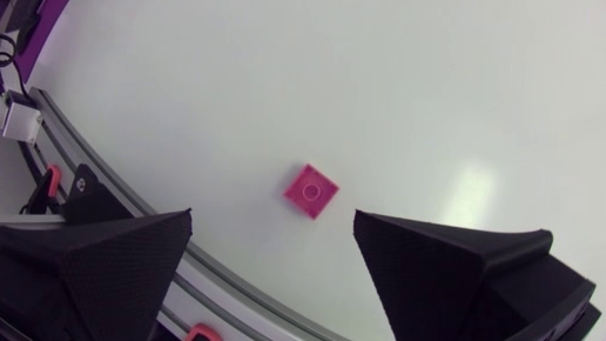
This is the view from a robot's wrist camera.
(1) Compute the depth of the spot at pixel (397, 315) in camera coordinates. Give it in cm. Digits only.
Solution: 7.6
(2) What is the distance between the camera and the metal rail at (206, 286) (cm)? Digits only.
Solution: 19.4
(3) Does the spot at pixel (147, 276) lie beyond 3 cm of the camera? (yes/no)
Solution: yes
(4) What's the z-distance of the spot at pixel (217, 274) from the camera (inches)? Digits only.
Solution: 8.7
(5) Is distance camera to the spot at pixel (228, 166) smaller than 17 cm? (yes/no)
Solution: no
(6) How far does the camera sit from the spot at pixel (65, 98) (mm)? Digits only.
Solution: 293
